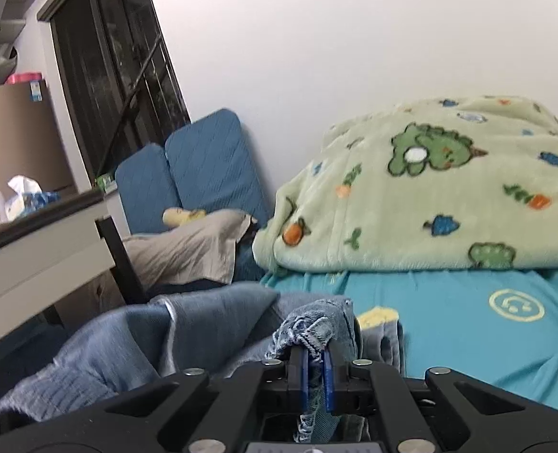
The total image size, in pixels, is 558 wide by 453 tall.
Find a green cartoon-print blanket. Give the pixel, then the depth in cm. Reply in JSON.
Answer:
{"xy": [457, 196], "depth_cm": 53.4}

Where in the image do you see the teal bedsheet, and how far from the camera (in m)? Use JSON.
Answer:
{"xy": [505, 344], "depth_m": 0.300}

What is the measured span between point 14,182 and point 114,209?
1.033 meters

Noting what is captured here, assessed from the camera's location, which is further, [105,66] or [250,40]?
[105,66]

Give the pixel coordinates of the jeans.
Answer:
(308, 329)

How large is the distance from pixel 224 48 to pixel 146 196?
0.667 m

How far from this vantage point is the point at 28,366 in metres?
0.940

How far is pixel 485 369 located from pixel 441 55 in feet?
3.413

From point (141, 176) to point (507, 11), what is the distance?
1.508m

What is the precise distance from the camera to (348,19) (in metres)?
1.057

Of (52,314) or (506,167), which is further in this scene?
(52,314)

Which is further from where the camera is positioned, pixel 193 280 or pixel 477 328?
pixel 193 280

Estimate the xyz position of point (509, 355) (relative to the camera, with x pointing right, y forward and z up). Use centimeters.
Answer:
(22.4, 28.0, -12.4)

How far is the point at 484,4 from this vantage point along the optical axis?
33.83 inches

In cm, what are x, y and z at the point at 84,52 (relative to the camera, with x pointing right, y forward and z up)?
(-113.5, 165.8, 101.6)

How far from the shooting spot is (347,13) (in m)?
1.050

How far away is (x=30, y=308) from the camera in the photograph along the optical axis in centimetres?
57.6

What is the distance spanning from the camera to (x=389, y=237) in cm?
57.0

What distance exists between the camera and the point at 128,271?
0.811m

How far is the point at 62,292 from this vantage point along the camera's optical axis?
0.651 m
